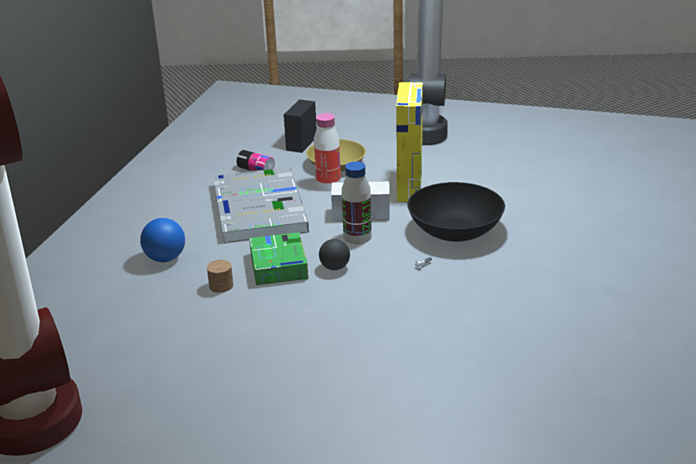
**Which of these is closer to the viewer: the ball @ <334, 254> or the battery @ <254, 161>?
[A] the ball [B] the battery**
A

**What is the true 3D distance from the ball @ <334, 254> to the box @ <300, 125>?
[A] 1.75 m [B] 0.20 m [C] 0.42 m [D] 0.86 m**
C

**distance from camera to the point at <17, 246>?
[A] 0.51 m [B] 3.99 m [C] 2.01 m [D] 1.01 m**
D

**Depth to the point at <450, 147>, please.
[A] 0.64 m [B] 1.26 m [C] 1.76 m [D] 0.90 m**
C

